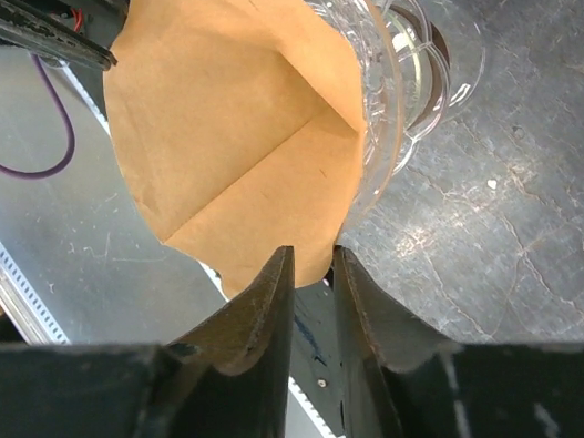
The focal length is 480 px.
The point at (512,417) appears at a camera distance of 0.03 m.
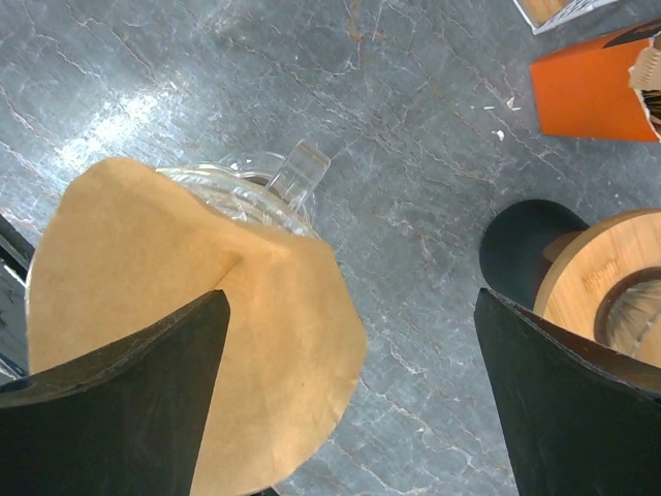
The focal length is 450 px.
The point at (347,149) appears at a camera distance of 0.35 m.
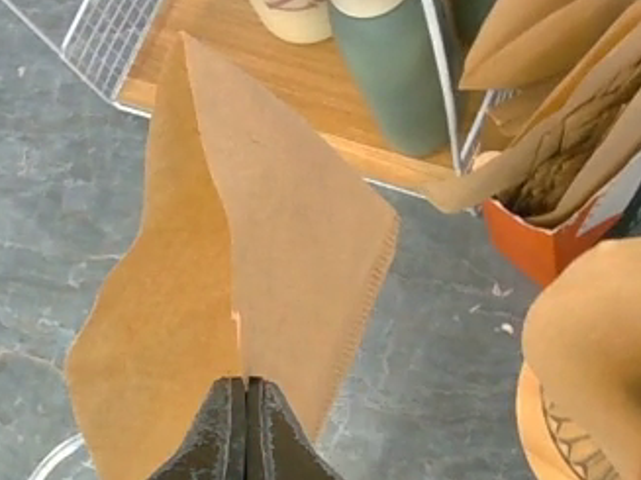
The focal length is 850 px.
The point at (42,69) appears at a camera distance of 0.70 m.
